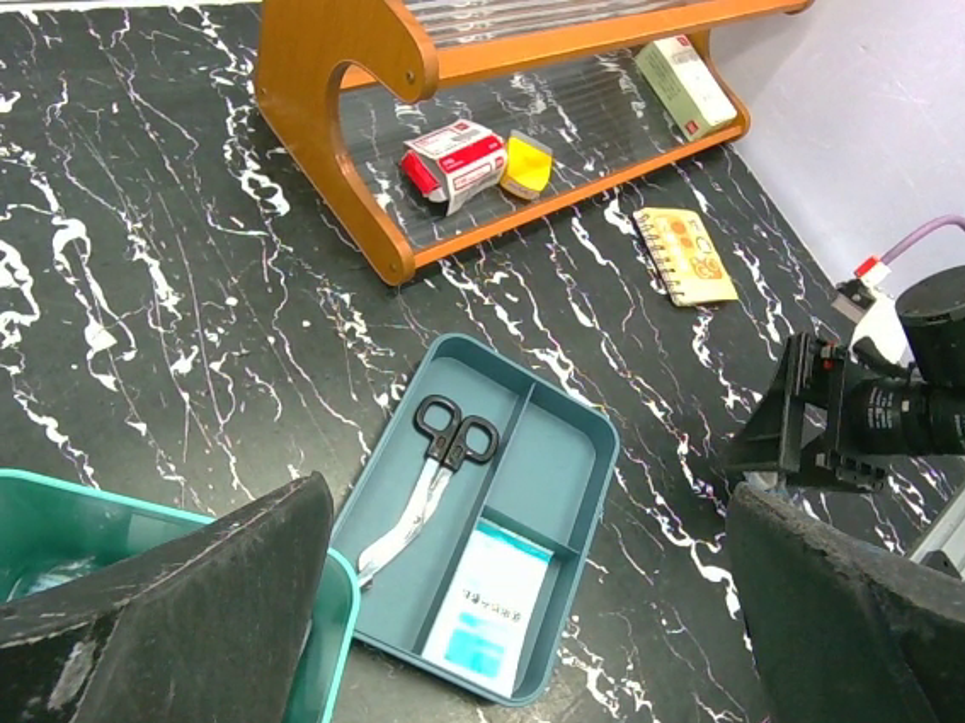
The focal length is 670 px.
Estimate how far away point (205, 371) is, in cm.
41.2
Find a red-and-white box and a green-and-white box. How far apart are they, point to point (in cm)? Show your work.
Red-and-white box: pixel (455, 160), depth ≈ 52.2 cm
Green-and-white box: pixel (698, 102), depth ≈ 70.4 cm
Difference across the image ≈ 27.1 cm
Depth difference = 70.4 - 52.2 = 18.2 cm
Distance = √(difference across the image² + depth difference²) = √(27.1² + 18.2²) = 32.6 cm
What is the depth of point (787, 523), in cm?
11.7
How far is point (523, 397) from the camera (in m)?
0.495
